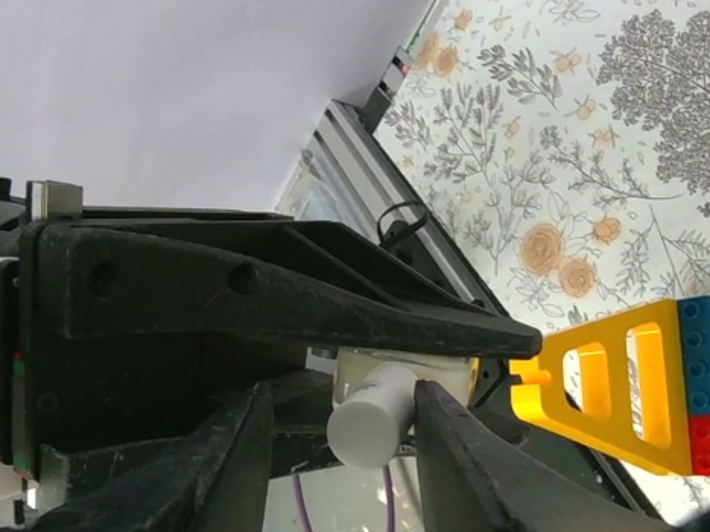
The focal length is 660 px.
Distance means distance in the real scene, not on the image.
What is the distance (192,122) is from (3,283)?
0.610 meters

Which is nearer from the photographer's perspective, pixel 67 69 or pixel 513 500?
pixel 513 500

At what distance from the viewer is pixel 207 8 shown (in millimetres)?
654

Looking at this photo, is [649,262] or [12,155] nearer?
[649,262]

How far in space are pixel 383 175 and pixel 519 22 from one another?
19.2 cm

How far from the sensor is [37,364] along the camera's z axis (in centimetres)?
14.2

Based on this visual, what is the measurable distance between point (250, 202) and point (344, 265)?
66.3 cm

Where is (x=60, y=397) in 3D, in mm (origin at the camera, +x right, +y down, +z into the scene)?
(-67, 30, 147)

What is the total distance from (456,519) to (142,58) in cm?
66.2

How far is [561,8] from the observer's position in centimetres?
52.5

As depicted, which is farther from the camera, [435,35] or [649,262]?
[435,35]

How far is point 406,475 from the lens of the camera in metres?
0.585

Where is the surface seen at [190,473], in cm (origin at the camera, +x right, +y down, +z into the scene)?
(-2.2, 2.8, 8.8)

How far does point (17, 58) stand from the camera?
0.616m

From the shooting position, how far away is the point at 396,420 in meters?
0.135

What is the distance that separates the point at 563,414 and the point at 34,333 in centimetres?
22.3

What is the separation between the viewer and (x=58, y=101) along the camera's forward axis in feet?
2.156

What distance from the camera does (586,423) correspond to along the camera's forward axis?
294 millimetres

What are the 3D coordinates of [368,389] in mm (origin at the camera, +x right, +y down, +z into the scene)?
(3, 28, 147)

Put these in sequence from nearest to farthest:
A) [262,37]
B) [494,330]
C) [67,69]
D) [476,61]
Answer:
[494,330], [476,61], [67,69], [262,37]

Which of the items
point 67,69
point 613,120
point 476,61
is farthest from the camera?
point 67,69

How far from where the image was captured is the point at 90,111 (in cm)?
67.7
